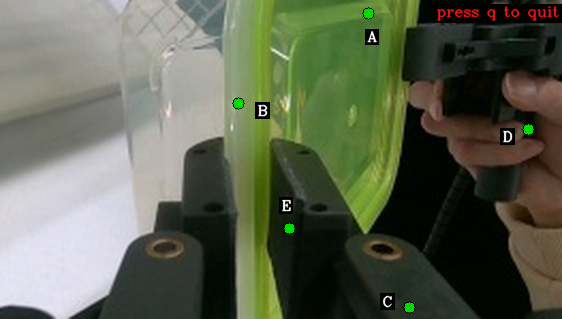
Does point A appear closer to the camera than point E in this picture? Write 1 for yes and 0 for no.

0

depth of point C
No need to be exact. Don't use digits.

six centimetres

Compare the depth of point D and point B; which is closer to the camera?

point B

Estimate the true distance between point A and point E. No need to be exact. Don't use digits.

fourteen centimetres

